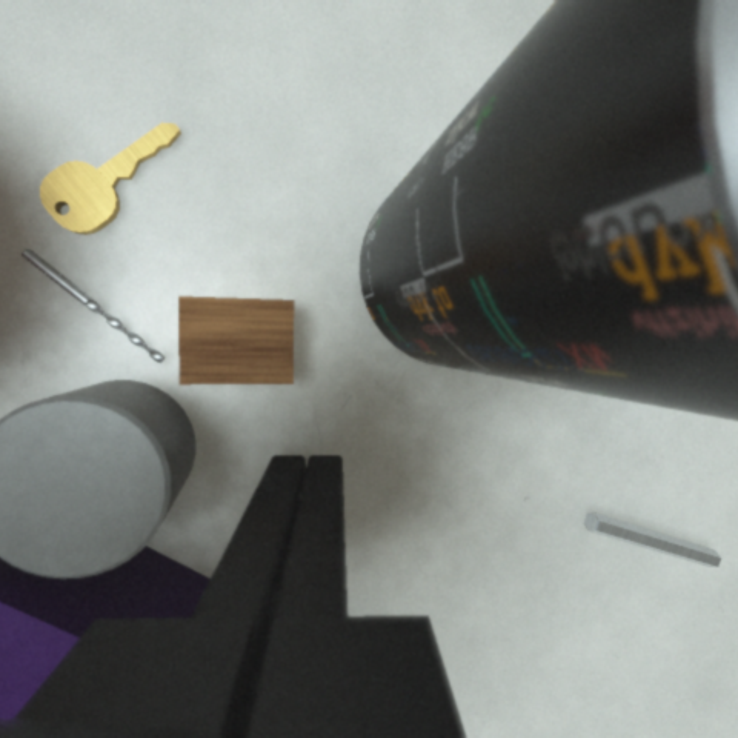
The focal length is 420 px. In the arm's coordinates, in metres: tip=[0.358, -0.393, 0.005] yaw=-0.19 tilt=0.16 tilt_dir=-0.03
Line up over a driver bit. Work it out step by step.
Driver bit: at (651, 540)
Spot straight below the gripper: (304, 468)
Error right in the picture: about 0.137 m
Error up in the picture: about -0.033 m
Picture right, in the arm's axes = (cos(yaw), sin(yaw)) = (cos(-0.19), sin(-0.19)) = (0.982, -0.189)
Picture up, in the arm's axes = (-sin(yaw), cos(yaw)) = (0.189, 0.982)
Move = error right * picture right + error up * picture up = 0.137 * (0.982, -0.189) + (-0.033) * (0.189, 0.982) = (0.128, -0.058) m
New position = tip + move = (0.358, -0.393) + (0.128, -0.058) = (0.486, -0.451) m
Length of the move = sqrt(0.128^2 + (-0.058)^2) = 0.141 m
Lined up already (within 0.02 m)? 0.141 >= 0.02, so no
